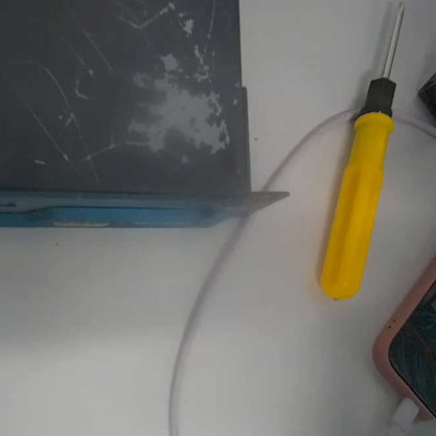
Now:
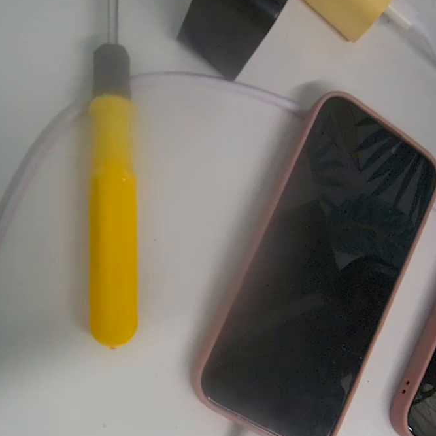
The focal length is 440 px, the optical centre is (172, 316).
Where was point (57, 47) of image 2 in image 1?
[339, 70]
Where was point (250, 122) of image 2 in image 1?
out of view
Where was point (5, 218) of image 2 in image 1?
[279, 177]
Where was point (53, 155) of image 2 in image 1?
[319, 144]
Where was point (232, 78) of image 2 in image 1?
out of view
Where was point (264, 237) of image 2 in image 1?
out of view
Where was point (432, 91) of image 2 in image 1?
out of view
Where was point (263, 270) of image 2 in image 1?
out of view
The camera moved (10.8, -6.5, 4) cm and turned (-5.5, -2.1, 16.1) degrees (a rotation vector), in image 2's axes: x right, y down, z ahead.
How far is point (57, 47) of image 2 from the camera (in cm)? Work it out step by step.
Same point in image 1: (339, 70)
Lens distortion: small, but non-square pixels can throw off triangulation
Depth by eye ≈ 18.6 cm
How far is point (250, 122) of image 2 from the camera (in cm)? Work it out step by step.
Same point in image 1: out of view, so can't triangulate
Depth by eye ≈ 20.6 cm
